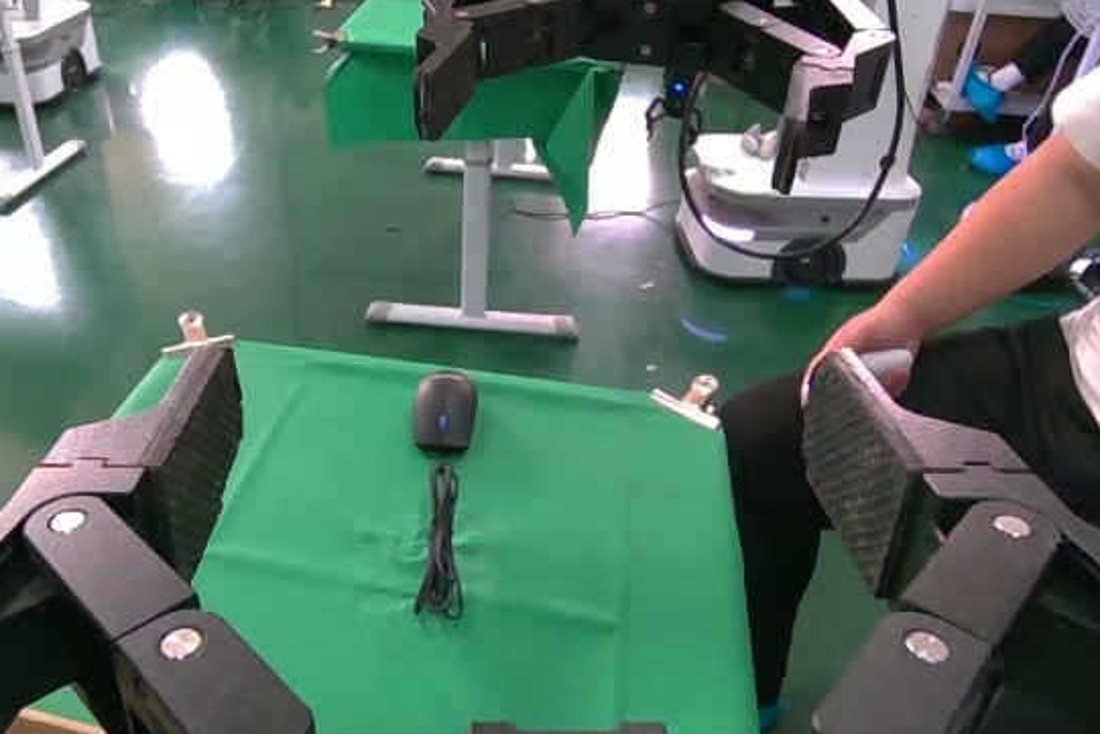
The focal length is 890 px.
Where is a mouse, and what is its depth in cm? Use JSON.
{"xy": [446, 401], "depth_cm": 83.9}
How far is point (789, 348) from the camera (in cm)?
212.8
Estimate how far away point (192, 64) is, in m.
3.793
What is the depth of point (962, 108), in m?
3.255
